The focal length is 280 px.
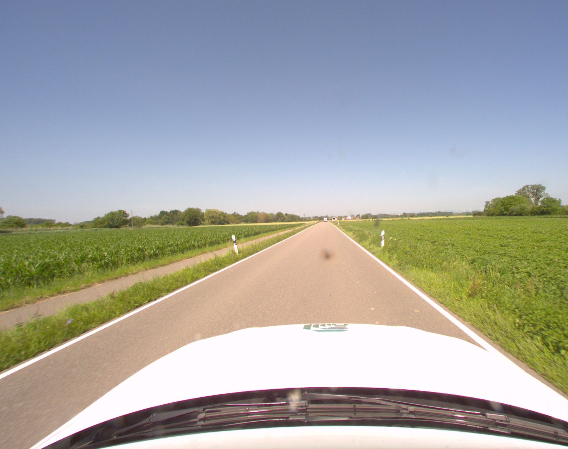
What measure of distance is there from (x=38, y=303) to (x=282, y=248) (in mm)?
10302

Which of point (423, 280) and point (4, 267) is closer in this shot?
point (423, 280)

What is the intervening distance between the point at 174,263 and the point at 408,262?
1129cm

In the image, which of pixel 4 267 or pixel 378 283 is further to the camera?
pixel 4 267

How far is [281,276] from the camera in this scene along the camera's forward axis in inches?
301

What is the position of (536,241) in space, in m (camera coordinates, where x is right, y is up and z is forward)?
(13.68, -0.94, 13.23)

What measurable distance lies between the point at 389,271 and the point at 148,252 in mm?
12364

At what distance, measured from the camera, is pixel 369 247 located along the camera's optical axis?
45.3 feet

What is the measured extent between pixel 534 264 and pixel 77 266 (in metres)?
14.6

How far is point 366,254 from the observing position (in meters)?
11.8

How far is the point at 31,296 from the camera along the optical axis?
8.52 m

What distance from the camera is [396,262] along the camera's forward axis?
8559 mm

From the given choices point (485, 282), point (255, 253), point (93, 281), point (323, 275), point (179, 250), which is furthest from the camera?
point (179, 250)

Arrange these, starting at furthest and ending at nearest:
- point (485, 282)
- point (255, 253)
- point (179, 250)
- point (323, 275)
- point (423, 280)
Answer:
point (179, 250), point (255, 253), point (323, 275), point (423, 280), point (485, 282)

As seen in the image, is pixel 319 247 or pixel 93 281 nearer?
pixel 93 281

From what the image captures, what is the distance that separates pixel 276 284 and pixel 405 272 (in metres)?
3.54

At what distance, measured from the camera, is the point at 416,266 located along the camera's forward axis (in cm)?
734

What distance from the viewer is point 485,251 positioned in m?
9.70

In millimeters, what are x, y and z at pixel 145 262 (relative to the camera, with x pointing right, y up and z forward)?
(-6187, -1697, 13765)

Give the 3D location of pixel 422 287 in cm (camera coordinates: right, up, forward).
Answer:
(304, -136, 567)

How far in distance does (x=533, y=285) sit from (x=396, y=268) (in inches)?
144

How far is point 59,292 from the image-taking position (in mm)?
9103

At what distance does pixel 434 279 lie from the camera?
19.4 feet
